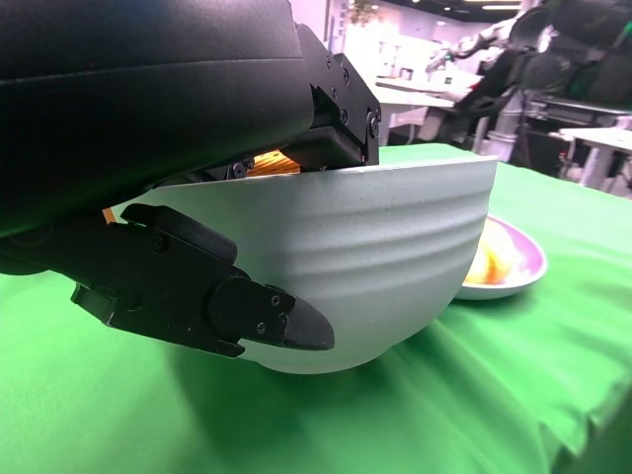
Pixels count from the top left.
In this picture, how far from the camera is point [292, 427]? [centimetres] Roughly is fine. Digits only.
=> 20
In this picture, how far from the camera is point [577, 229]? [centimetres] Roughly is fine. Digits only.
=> 50
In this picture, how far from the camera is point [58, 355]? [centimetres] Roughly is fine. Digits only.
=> 22
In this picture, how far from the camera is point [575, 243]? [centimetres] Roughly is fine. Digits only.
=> 46
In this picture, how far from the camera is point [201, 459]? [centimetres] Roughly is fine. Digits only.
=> 18
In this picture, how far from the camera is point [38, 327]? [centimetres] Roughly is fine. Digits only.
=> 24
